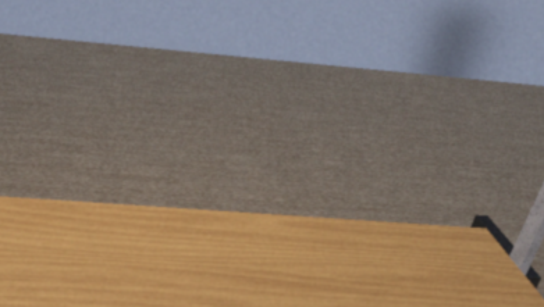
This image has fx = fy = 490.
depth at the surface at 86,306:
460 mm
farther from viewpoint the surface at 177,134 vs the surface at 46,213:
the surface at 177,134
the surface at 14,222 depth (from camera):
559 mm
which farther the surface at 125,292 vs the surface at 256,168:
the surface at 256,168
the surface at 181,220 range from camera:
612 mm
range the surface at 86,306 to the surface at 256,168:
2208 mm
